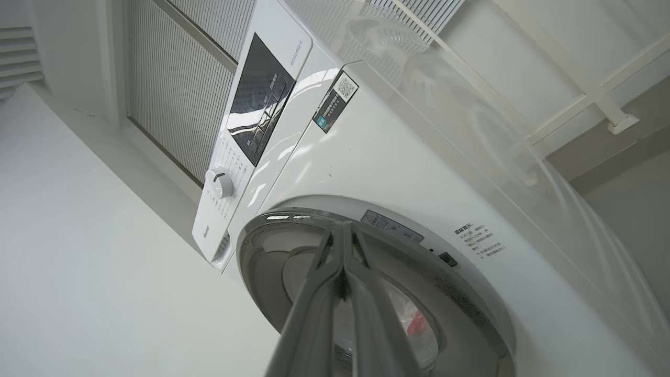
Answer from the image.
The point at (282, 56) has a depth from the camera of 276 mm.
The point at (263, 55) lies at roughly 290 mm from the camera.
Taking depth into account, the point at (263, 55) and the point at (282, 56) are 30 mm apart.
